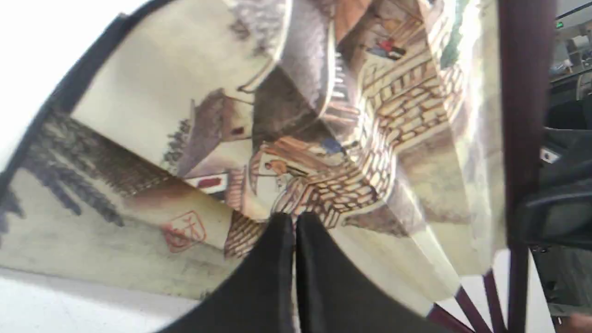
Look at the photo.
depth of the point at column 204, row 264
~19.1 centimetres
How far away from the viewer does the point at column 241, row 282 sit?
~8.0 centimetres
What's the z-distance of the point at column 47, row 123 from the camera?
~15.0 centimetres
